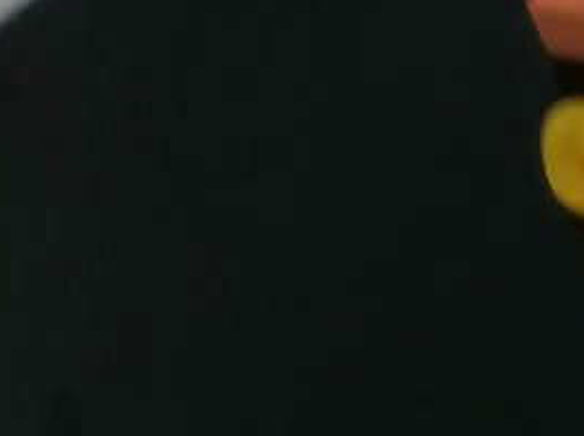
What distance separates pixel (128, 357) from the camera, in centimetres? 60.5
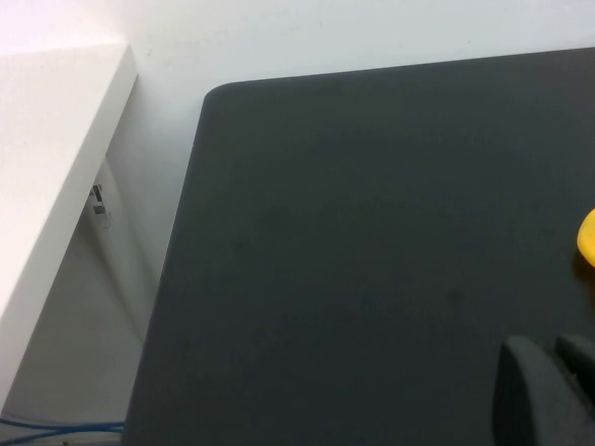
What distance separates pixel (569, 208) from the camera, in centimetres? 49.4
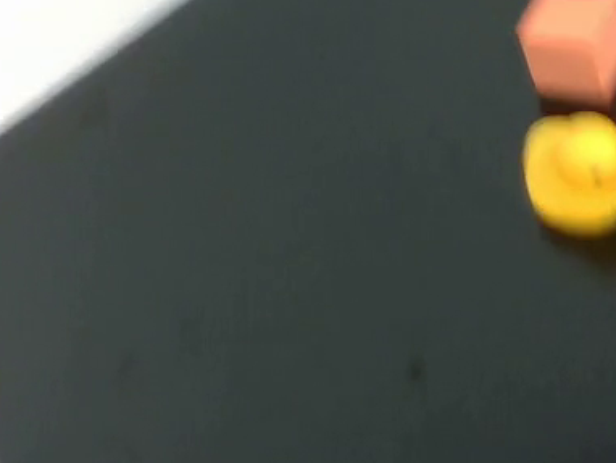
What distance separates pixel (81, 16) from the camera, in centimetres? 72.2
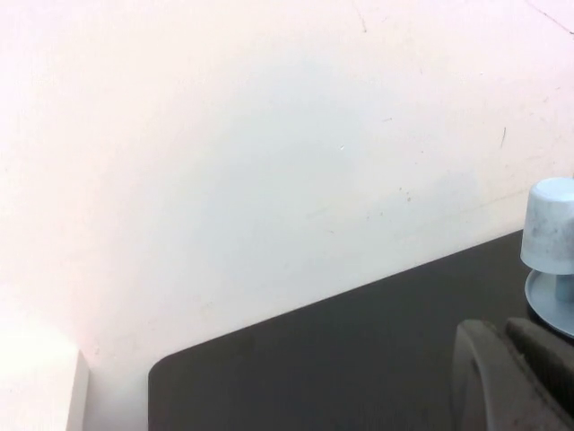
What distance separates pixel (116, 71) from the camera, in centimetres? 60.3
